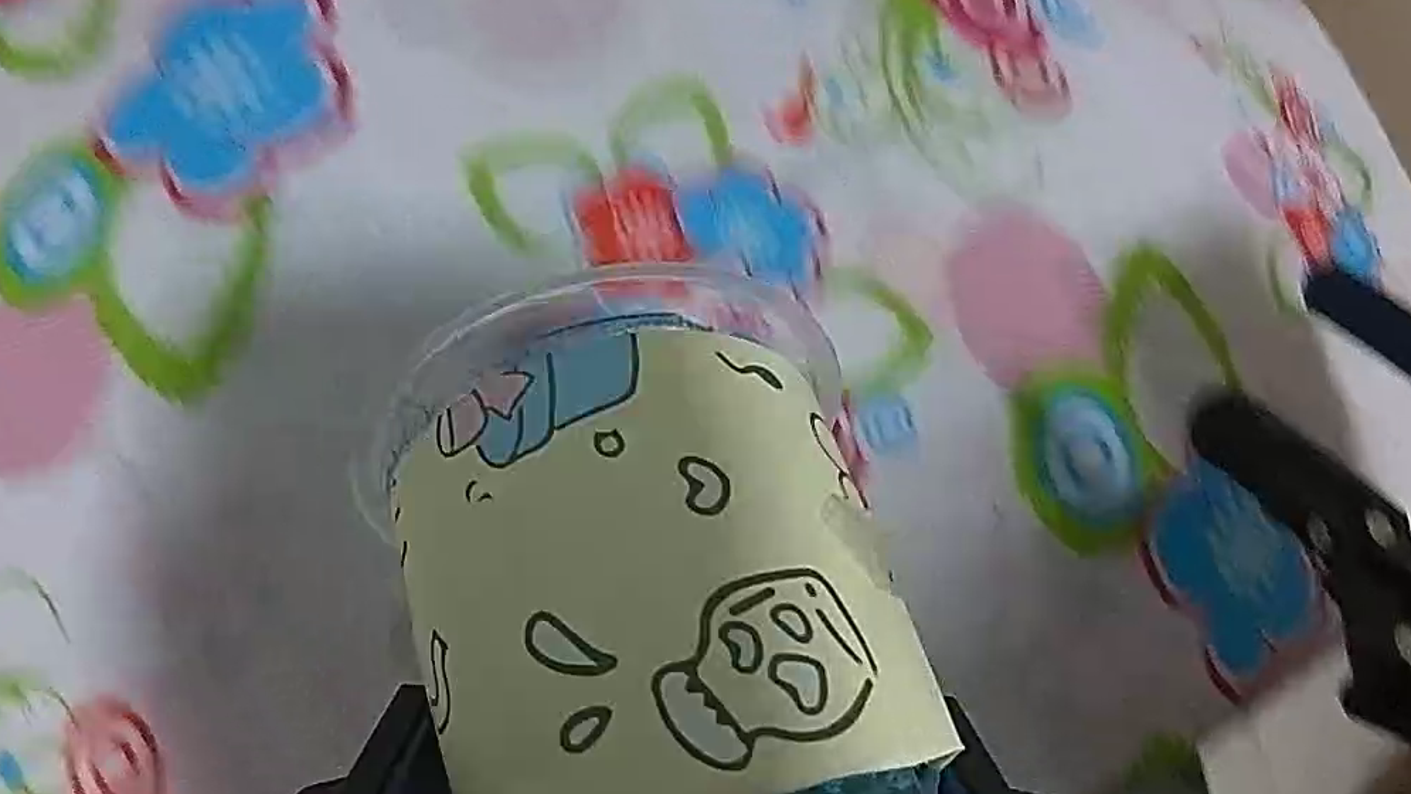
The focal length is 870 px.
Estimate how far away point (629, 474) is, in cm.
9.7
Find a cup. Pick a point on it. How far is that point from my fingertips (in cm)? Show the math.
Where the fingertips would meet: pixel (668, 703), depth: about 13.1 cm
Cup: pixel (665, 607), depth: about 8.9 cm
Ahead = object depth - fingertip depth = 8.9 - 13.1 = -4.2 cm
Right of the fingertips: about 0.0 cm
Down from the fingertips: about -2.1 cm
Total distance = sqrt(ahead^2 + right^2 + down^2) = sqrt((-4.2)^2 + 0.0^2 + (-2.1)^2) = 4.7 cm
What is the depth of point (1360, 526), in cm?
13.0
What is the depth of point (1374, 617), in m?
0.120
